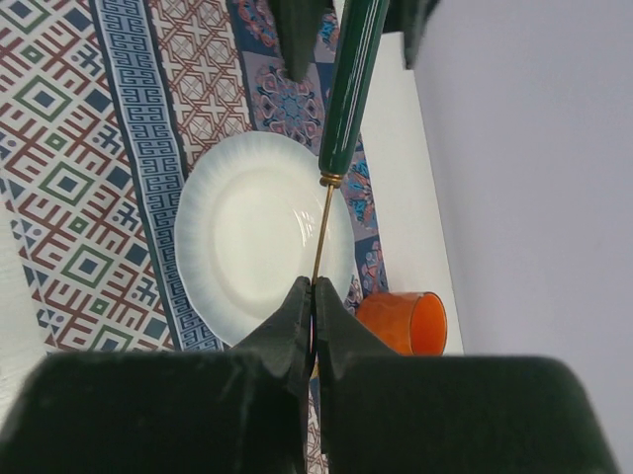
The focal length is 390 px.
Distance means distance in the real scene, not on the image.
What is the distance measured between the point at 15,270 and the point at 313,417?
25.2cm

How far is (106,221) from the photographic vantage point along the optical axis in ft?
0.96

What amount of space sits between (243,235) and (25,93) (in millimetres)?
195

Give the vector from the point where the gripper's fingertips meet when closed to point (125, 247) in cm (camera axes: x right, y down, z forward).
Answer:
(-15.0, -1.2, 15.1)

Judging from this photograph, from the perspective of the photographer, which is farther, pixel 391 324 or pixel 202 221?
pixel 391 324

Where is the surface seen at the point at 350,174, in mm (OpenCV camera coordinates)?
(43, -86, 508)

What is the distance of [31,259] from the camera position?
10.14 inches

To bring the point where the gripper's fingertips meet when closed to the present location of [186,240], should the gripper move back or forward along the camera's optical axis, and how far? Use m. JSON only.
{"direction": "forward", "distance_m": 0.148}

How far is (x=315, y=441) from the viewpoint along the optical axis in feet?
0.34

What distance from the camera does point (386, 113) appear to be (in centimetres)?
58.5

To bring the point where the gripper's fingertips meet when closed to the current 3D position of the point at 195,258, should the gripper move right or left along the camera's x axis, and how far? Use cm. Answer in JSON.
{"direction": "left", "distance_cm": 9.5}

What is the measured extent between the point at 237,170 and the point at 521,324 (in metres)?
0.56

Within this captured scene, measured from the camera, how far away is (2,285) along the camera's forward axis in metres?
0.25

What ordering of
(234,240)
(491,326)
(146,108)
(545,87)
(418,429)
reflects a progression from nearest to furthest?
(418,429)
(146,108)
(234,240)
(545,87)
(491,326)

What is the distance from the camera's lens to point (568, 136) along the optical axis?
55.8 centimetres

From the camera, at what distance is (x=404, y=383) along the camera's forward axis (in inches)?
1.28

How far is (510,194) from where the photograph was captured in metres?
0.62

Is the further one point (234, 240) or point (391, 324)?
point (391, 324)

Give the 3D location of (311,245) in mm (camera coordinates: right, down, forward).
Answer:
(-8, 6, 423)

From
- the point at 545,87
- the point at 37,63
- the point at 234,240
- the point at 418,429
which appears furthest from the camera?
the point at 545,87

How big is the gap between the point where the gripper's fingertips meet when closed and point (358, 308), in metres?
0.35

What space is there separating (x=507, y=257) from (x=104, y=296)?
1.976 feet

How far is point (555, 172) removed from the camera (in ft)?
1.90

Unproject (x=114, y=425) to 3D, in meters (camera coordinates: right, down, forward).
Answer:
(-0.016, 0.015, 0.030)

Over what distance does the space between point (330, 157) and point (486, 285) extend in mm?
642

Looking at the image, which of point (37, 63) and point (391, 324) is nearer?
point (37, 63)

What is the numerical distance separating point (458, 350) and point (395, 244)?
0.27 m
